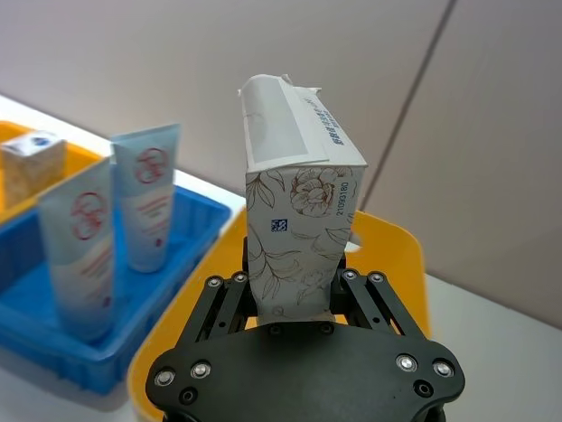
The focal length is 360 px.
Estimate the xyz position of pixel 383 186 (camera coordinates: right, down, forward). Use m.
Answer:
(0.142, -0.034, 0.492)

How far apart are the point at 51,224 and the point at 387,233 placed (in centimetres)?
30.9

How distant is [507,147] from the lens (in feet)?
1.341

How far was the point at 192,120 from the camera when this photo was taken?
1.811ft

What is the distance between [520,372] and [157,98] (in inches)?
24.60

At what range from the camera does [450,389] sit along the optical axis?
102mm

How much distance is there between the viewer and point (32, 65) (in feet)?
1.988

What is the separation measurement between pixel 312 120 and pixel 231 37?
15.10 inches

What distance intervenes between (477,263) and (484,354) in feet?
0.416

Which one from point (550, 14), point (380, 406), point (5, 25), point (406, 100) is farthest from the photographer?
point (5, 25)

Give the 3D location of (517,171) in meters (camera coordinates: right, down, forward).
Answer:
(0.281, -0.047, 0.418)

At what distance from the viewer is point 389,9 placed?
0.378m

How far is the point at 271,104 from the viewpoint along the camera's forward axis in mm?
140

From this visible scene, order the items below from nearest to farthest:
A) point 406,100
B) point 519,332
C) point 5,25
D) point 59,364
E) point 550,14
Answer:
point 59,364 < point 550,14 < point 406,100 < point 519,332 < point 5,25

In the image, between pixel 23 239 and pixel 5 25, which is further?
pixel 5 25

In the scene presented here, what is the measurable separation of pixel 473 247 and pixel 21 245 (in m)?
0.550

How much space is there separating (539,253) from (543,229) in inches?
1.46

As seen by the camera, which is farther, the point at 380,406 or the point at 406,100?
the point at 406,100

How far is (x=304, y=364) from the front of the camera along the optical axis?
11.1 centimetres

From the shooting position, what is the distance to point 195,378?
10.9 cm

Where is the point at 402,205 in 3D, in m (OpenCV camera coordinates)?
(0.170, -0.008, 0.497)

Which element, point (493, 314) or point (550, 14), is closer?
point (550, 14)

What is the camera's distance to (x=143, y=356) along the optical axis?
0.733ft
